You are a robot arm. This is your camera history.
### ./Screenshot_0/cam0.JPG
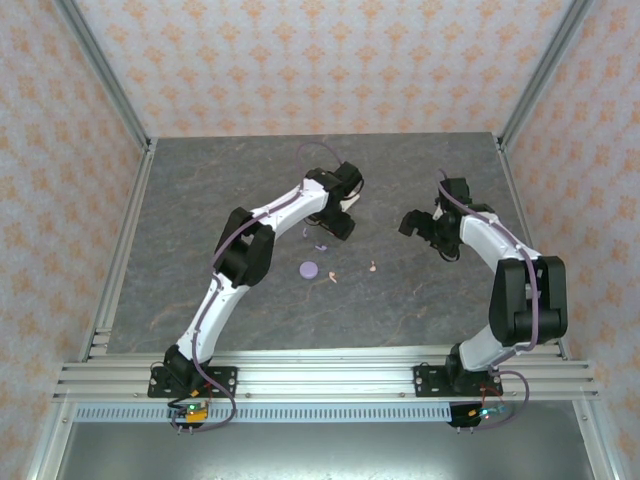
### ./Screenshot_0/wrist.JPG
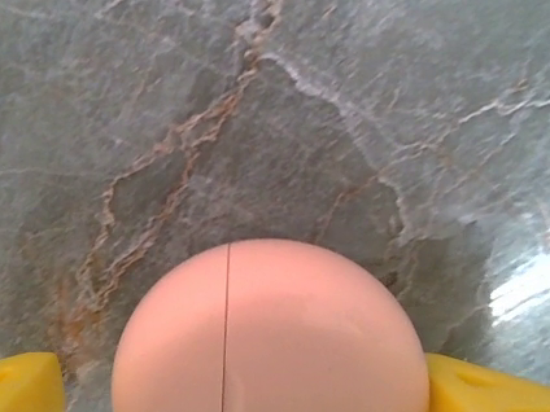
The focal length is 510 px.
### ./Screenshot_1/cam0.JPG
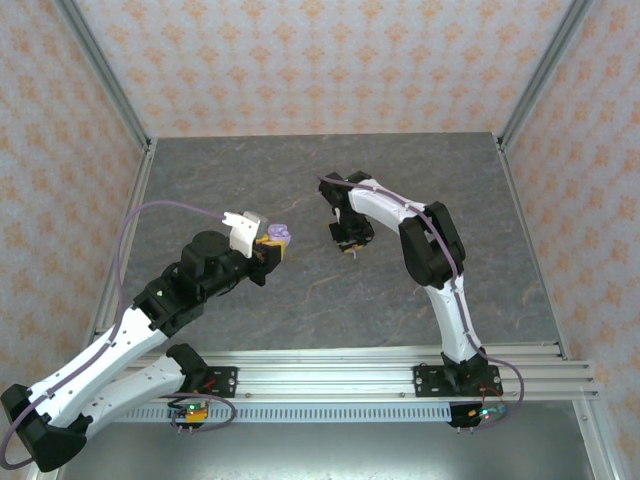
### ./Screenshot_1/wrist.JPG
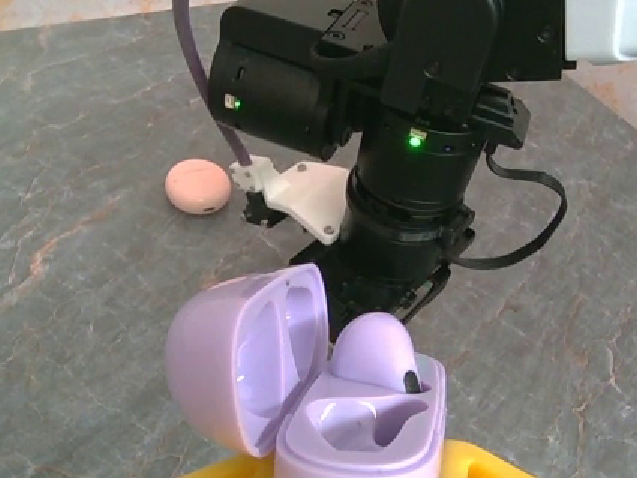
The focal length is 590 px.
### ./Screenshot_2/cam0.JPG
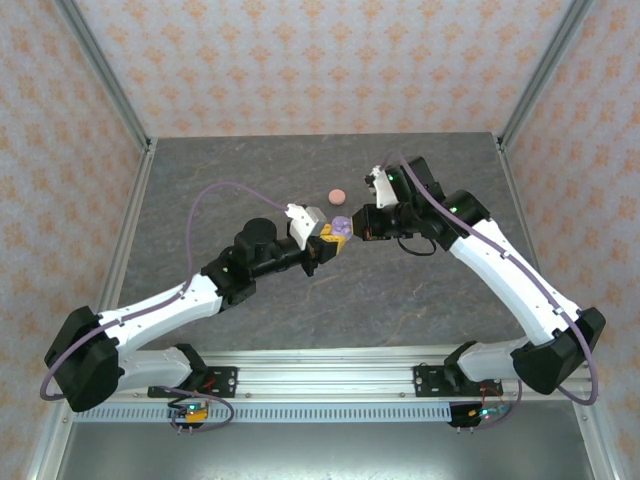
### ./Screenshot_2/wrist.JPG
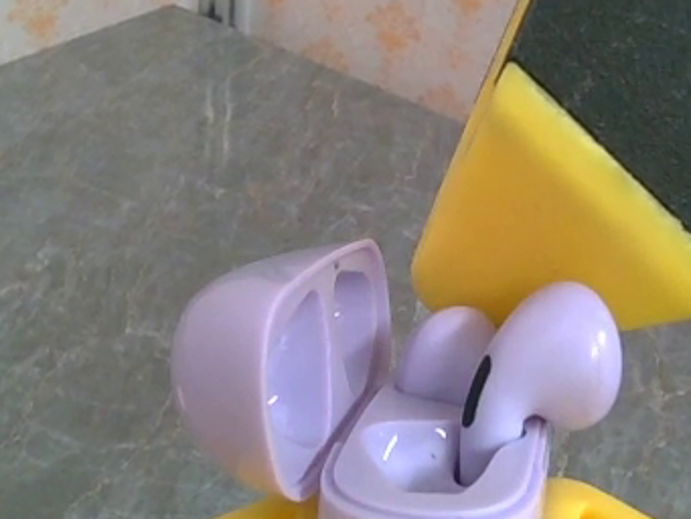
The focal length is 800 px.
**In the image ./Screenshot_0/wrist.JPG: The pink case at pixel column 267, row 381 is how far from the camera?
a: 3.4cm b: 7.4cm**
b

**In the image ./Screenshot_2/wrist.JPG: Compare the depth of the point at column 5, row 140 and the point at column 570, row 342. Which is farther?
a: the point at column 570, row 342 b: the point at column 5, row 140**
b

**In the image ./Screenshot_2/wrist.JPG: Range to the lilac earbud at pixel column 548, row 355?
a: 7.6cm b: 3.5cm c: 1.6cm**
a

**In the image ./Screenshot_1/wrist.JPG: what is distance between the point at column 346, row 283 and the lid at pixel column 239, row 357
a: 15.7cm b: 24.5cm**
b

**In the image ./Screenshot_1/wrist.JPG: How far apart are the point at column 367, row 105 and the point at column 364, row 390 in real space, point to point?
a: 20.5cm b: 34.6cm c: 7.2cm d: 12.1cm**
a

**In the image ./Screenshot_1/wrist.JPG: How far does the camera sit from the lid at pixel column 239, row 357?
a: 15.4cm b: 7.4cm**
b

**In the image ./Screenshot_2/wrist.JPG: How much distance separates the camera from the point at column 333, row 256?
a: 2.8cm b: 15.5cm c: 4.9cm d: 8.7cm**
d

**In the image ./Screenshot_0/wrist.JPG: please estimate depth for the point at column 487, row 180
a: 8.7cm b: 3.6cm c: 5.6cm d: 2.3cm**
a

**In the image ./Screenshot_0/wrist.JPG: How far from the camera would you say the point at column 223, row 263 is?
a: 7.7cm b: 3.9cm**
a

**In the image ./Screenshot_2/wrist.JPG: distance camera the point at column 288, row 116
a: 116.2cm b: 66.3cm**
b

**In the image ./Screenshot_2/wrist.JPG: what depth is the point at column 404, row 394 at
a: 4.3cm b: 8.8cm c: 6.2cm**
b

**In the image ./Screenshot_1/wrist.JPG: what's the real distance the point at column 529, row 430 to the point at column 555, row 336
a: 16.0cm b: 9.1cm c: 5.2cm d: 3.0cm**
b

